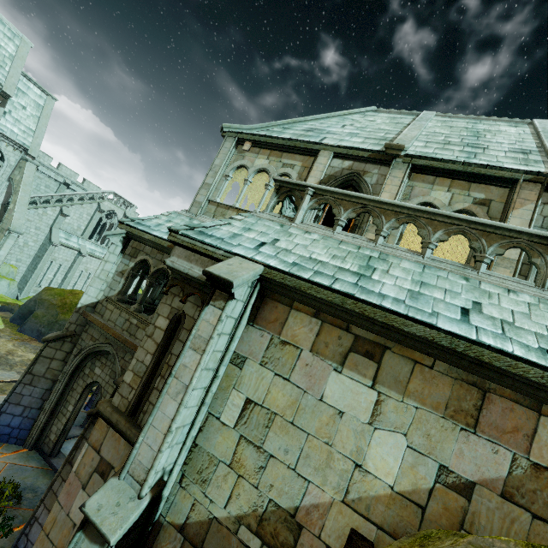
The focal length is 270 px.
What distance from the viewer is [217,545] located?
183 inches

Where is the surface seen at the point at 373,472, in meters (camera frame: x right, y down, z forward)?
(1.54, 3.07, 4.24)

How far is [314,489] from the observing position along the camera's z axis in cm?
443

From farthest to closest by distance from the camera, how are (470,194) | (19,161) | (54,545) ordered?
1. (19,161)
2. (470,194)
3. (54,545)

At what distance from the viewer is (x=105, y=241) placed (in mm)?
34656

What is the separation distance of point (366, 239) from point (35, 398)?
1206cm

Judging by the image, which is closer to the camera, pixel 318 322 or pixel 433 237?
pixel 318 322

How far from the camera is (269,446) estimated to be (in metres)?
4.83

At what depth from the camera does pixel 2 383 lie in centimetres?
1252

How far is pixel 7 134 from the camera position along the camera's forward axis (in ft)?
76.2

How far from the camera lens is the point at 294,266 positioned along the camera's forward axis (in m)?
5.41

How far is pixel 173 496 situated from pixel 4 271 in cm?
2864

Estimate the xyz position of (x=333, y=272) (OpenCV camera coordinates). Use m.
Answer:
(1.15, -0.02, 5.29)

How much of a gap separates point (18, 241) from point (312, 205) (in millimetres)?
33066

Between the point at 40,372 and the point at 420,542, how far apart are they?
11.8 m

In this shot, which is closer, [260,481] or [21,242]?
[260,481]

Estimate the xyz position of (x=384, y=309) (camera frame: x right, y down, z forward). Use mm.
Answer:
(1810, 585, 4508)

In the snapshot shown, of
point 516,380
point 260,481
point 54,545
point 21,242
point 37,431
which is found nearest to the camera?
point 516,380

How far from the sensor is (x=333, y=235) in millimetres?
6430

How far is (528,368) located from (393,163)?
7.13 m

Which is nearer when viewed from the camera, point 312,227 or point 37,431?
point 312,227

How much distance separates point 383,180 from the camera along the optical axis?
8.93 m

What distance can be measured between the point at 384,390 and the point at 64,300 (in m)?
24.1
